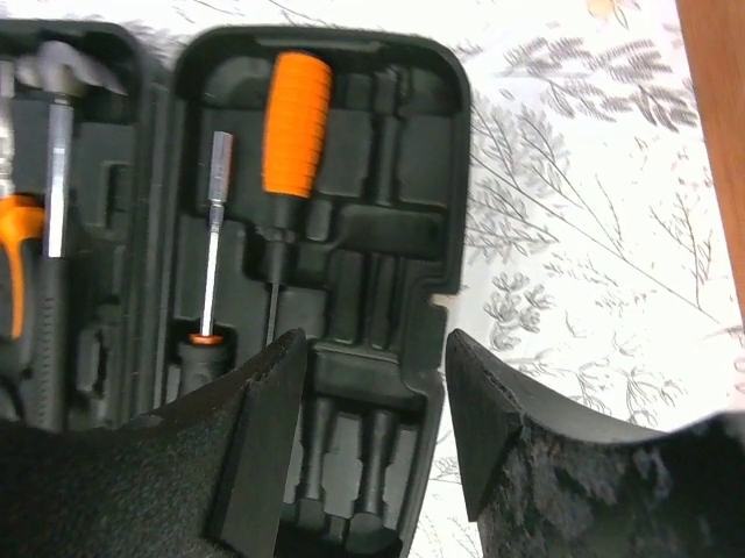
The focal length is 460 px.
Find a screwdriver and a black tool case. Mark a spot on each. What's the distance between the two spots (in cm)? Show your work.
Screwdriver: at (300, 80), depth ~ 20.2 cm
Black tool case: at (381, 243), depth ~ 21.5 cm
Offset in the image plane ~ 8.0 cm
Depth offset = 21.5 - 20.2 = 1.3 cm
Distance = sqrt(offset in the image plane**2 + depth offset**2) = sqrt(8.0**2 + 1.3**2) = 8.1 cm
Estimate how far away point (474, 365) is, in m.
0.109
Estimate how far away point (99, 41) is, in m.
0.223
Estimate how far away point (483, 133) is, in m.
0.217
